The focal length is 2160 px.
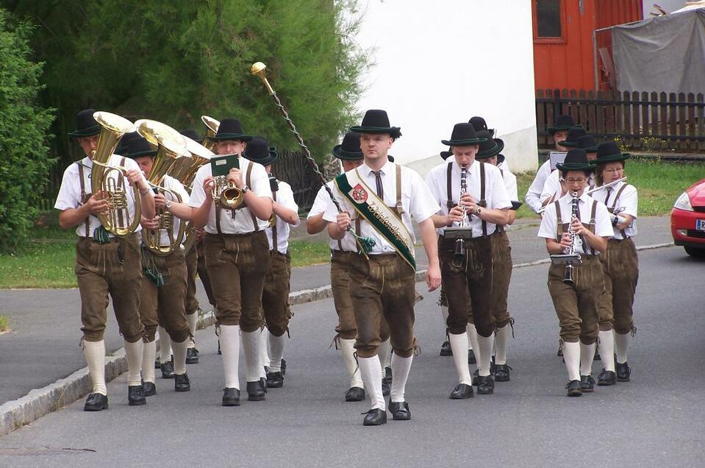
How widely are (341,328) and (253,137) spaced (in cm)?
184

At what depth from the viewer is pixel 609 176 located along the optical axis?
58.3 ft

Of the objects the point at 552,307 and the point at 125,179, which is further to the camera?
the point at 552,307

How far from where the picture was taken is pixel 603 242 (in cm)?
1625

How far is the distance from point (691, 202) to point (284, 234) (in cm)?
1234

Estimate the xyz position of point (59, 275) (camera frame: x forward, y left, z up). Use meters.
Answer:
(27.77, 3.77, -0.53)

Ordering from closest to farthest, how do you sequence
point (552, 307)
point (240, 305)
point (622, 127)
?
point (240, 305) < point (552, 307) < point (622, 127)

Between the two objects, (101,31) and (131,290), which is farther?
(101,31)

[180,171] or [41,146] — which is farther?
[41,146]

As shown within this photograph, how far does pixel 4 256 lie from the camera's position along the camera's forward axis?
3134 centimetres

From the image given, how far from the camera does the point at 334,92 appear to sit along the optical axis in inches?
1363

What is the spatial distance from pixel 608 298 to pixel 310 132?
1776cm

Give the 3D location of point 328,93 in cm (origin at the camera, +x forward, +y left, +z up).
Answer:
(3426, 38, 222)

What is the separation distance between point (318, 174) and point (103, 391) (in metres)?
2.27

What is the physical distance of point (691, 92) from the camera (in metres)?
51.5

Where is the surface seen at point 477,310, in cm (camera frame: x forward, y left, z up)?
(1666, -96, -59)

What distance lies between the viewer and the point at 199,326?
2326 cm

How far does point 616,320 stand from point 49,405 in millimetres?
4658

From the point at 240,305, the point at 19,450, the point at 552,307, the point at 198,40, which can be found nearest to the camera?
the point at 19,450

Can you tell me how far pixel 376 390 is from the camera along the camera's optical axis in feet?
47.7

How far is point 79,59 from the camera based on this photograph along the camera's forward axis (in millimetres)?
33881

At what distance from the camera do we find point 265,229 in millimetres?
16911

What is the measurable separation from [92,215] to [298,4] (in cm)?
1824
